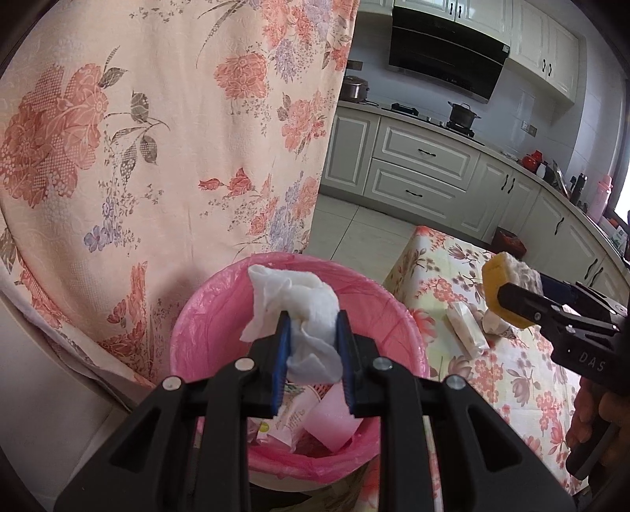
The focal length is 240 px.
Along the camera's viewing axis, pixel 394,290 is 58.0 centimeters out.
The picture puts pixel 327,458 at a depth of 12.9 centimeters.
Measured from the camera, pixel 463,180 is 142.8 centimeters away.
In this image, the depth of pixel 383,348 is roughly 26.8 centimeters.
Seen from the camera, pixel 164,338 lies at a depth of 25.8 centimeters.
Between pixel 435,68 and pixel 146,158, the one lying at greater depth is pixel 435,68.
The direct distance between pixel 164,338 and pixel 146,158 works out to 21.6 centimeters.
